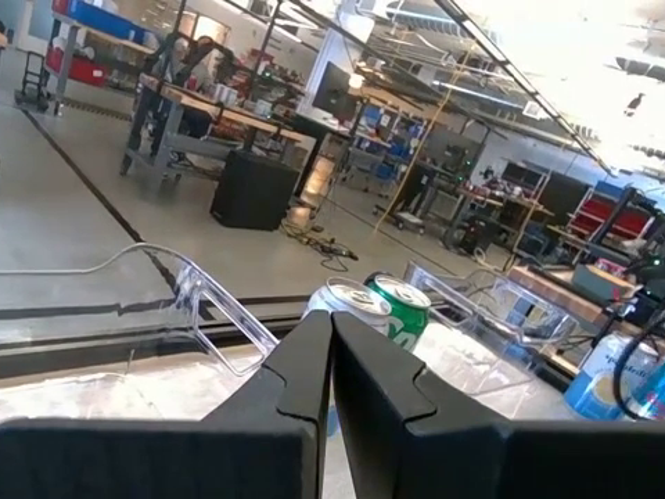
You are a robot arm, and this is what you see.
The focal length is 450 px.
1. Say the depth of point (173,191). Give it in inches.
153.4 in.
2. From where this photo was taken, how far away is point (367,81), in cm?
460.8 cm.
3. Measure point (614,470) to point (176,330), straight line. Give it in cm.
33.1 cm.
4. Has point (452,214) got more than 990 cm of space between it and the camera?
No.
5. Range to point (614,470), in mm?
37 mm.
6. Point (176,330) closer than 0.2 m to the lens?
No.
